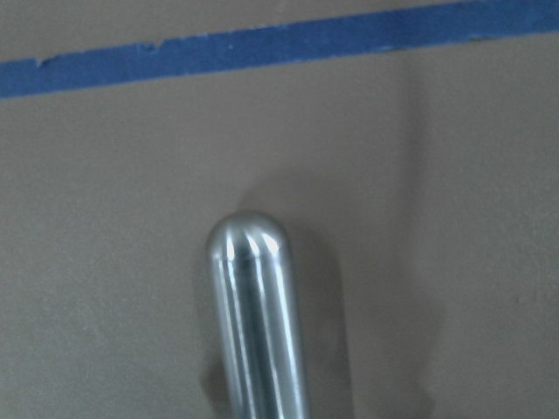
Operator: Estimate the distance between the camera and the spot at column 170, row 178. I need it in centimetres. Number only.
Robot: 12.3
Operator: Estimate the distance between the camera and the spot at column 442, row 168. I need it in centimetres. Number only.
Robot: 11.7
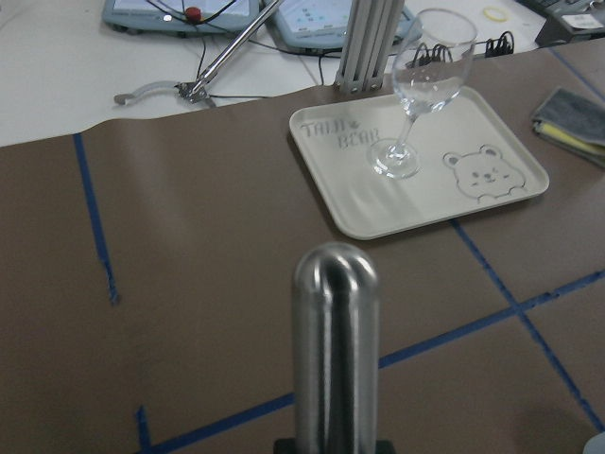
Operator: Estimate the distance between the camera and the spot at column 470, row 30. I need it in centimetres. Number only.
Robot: 43.9
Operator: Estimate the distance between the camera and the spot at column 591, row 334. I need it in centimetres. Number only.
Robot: 47.6
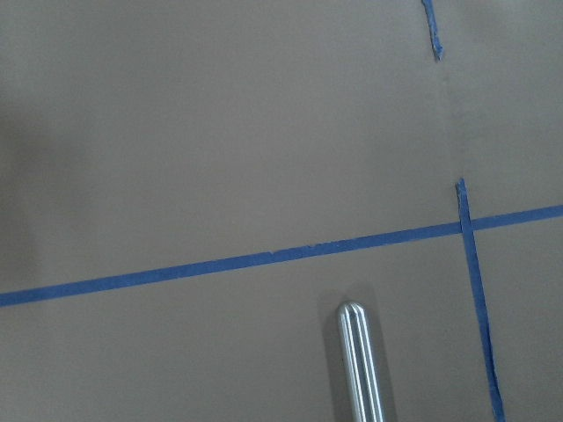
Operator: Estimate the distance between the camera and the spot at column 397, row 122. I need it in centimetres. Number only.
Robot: 34.7
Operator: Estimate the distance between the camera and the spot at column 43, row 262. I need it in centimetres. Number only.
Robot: 31.3
